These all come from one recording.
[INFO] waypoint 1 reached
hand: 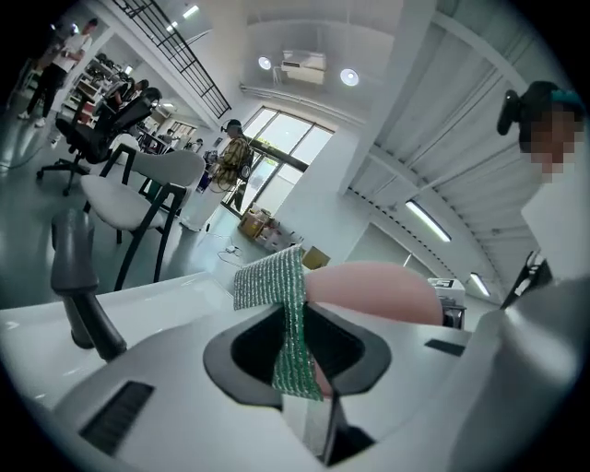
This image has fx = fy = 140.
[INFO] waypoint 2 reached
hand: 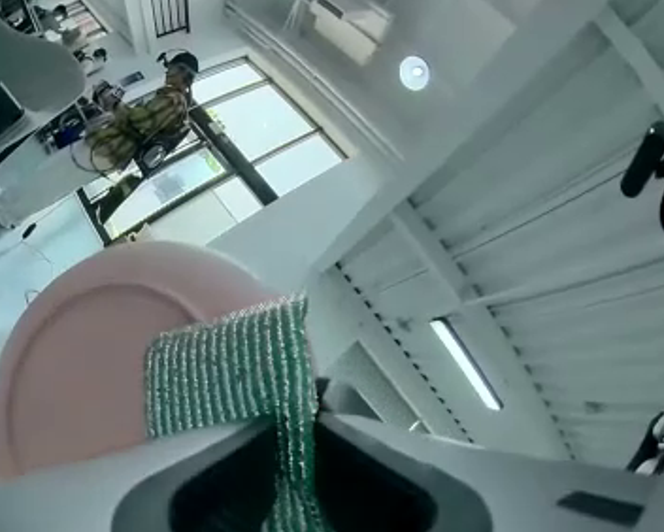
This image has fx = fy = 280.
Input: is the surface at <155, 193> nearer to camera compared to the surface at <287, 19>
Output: yes
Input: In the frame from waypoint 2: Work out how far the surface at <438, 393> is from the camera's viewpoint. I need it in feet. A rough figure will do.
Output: The surface at <438, 393> is at a depth of 13 feet.
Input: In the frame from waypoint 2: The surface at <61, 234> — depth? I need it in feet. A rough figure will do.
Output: The surface at <61, 234> is at a depth of 9 feet.
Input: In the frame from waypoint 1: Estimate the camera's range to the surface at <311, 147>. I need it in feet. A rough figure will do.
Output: The camera sees the surface at <311, 147> at a depth of 13 feet.
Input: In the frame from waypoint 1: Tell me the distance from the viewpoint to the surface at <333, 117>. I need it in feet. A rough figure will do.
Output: Judging by eye, the surface at <333, 117> is 12 feet from the camera.
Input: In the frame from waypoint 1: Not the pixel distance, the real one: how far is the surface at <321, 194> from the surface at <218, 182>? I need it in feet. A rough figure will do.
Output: Taking depth into account, the surface at <321, 194> and the surface at <218, 182> are 9 feet apart.
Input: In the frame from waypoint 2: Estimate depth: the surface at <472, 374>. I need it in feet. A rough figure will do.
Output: From where the picture was taken, the surface at <472, 374> is about 8 feet away.
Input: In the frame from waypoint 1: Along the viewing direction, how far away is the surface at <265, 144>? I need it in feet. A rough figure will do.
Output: The image puts the surface at <265, 144> at a depth of 14 feet.
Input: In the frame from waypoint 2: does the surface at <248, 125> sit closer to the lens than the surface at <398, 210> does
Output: no
